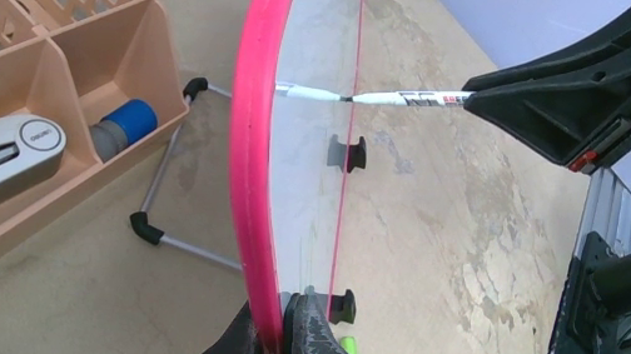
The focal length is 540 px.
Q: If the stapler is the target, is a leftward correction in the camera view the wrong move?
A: no
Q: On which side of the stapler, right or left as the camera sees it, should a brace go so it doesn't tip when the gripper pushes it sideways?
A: left
